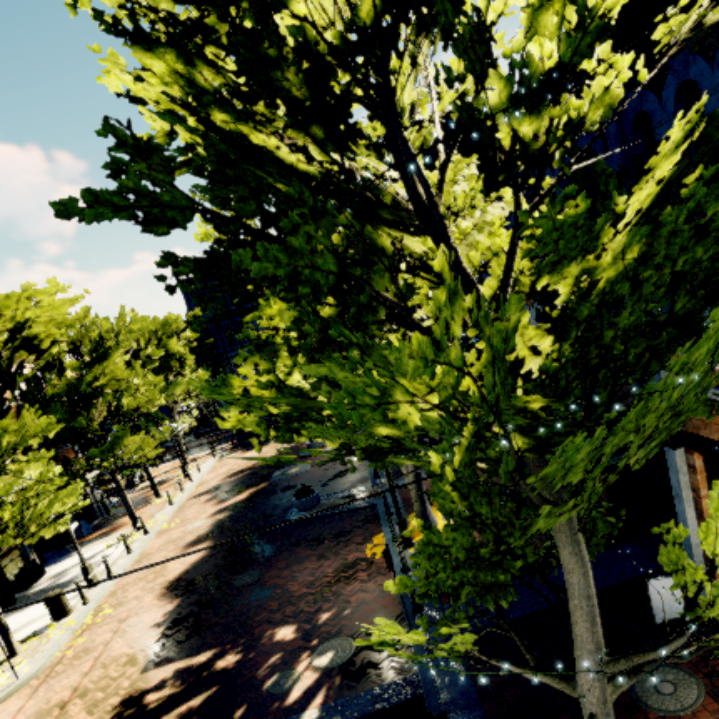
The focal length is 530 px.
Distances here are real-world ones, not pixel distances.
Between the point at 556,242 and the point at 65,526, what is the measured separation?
18547 millimetres

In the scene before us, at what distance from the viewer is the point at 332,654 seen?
35.9 feet

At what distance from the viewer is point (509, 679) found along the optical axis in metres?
8.45

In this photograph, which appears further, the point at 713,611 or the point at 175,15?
the point at 175,15

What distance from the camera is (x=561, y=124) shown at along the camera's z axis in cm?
397

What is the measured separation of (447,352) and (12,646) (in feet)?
60.6

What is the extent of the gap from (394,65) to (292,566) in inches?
579

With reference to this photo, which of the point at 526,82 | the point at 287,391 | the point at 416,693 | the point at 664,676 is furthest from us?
the point at 416,693

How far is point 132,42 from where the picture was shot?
3907 millimetres

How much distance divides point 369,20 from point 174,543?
21.9 m

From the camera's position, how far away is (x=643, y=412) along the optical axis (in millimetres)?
3590

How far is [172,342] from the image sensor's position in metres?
33.4

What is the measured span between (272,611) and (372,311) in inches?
469

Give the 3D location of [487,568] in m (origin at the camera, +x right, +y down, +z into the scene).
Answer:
(1.36, 2.21, 5.33)

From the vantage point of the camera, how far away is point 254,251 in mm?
3649

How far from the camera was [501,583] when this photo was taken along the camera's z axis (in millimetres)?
5255

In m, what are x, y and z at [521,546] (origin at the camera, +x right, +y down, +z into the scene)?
(1.78, 2.06, 5.51)

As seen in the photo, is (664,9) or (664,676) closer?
(664,9)

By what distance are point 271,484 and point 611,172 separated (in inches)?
928

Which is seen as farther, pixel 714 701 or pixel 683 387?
pixel 714 701

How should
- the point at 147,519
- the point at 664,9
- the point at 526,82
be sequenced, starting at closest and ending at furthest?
the point at 526,82, the point at 664,9, the point at 147,519

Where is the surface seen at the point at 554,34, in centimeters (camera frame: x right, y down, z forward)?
(123, -199, 346)

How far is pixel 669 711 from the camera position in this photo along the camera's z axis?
678 centimetres
